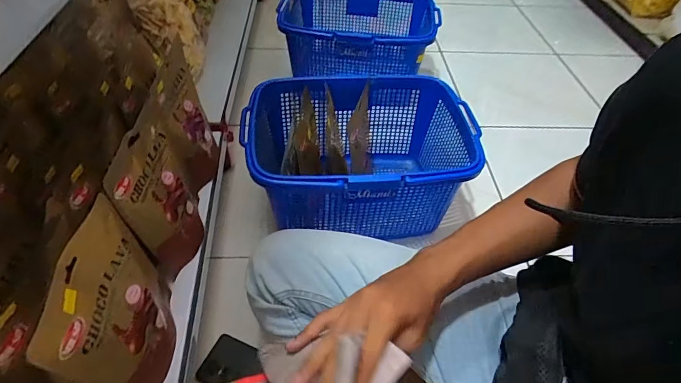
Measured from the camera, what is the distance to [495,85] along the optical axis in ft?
4.638

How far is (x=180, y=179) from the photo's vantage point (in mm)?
595

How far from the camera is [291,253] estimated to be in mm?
546

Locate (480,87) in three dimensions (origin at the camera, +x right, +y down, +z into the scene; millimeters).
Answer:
(508, -379, 1413)

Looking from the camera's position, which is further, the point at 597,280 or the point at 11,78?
the point at 11,78

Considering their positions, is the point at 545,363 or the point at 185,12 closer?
the point at 545,363

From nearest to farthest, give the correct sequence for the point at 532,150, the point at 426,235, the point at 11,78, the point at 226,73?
the point at 11,78 < the point at 426,235 < the point at 532,150 < the point at 226,73

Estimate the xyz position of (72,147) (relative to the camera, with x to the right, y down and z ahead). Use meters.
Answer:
(-0.364, -0.059, 0.529)

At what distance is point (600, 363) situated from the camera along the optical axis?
1.169 ft

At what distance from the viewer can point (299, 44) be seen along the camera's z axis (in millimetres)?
971

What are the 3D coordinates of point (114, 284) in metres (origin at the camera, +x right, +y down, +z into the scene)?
(-0.241, 0.099, 0.416)

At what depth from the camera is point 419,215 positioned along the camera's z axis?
736mm

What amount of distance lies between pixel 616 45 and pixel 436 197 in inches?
48.17

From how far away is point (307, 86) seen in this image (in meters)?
0.797

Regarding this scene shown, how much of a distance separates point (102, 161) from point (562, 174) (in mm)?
587

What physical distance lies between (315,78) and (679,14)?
1.254 m

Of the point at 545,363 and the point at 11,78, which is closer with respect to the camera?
the point at 545,363

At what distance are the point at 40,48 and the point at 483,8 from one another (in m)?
1.622

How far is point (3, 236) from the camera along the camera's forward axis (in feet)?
1.428

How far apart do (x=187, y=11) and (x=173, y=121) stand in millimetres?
494

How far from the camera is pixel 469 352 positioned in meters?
0.485

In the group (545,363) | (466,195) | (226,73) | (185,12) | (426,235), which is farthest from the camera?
(226,73)

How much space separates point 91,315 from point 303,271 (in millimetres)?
247
